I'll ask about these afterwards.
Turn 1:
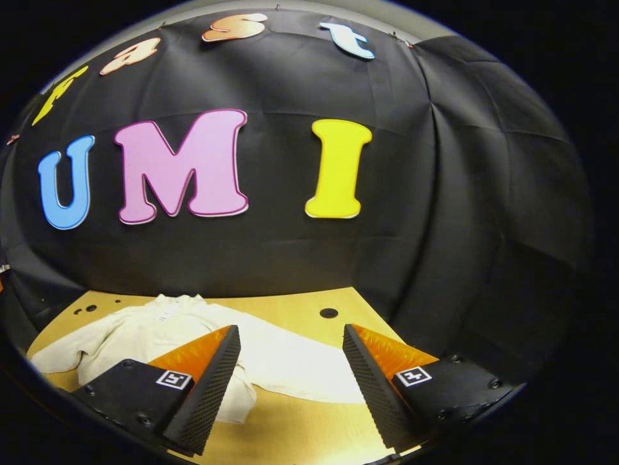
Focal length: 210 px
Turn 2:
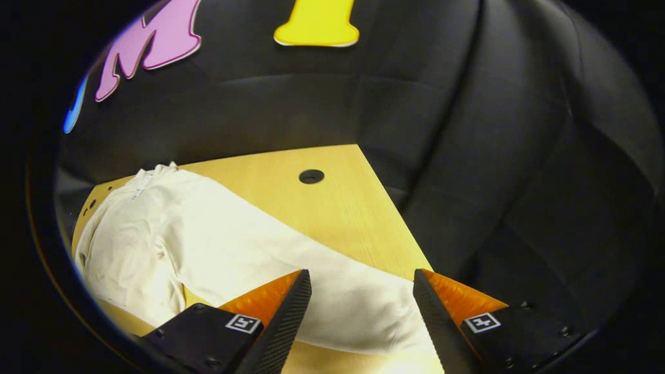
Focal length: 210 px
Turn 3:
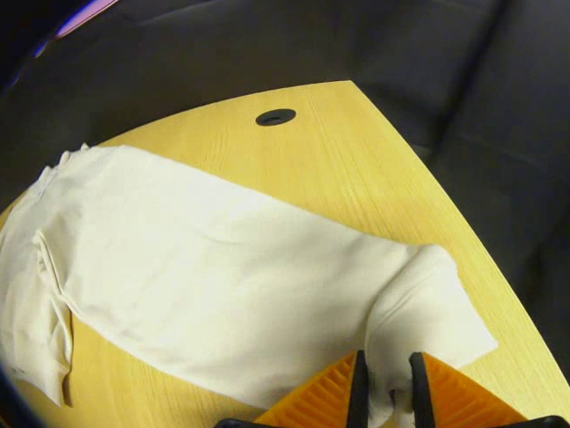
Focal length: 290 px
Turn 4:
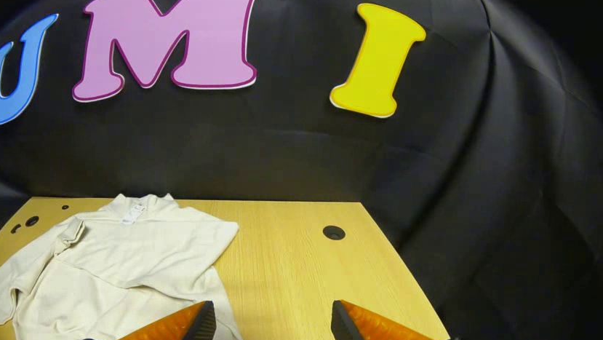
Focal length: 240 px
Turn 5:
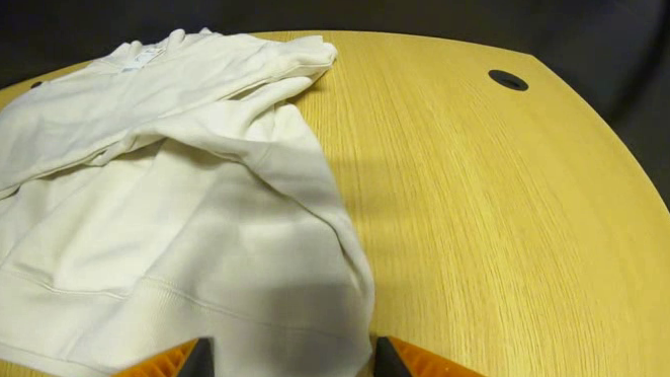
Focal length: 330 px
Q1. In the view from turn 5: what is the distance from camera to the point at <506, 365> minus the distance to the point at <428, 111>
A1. Roughly -16.9cm.

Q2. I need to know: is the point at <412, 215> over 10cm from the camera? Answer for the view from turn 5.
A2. Yes.

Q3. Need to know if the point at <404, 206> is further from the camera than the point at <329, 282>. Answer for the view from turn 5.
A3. Yes.

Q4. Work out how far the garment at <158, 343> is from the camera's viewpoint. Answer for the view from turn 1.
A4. About 33.3cm from the camera.

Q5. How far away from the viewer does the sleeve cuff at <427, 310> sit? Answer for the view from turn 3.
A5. Roughly 13.9cm from the viewpoint.

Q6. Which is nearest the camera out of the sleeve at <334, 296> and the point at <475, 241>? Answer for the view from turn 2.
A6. The sleeve at <334, 296> is closer to the camera.

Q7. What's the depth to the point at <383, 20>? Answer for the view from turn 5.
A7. It's about 43.0cm away.

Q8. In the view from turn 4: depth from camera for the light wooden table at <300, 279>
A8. I'd estimate 38.2cm.

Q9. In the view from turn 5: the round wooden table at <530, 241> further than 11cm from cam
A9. Yes.

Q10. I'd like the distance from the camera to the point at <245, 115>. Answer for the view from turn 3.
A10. Somewhere near 41.5cm.

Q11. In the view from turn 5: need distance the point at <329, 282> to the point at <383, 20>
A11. 44.2cm

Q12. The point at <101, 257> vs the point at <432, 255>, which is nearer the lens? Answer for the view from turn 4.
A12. The point at <101, 257> is closest.

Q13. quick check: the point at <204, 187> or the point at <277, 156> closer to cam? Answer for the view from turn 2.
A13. That would be the point at <204, 187>.

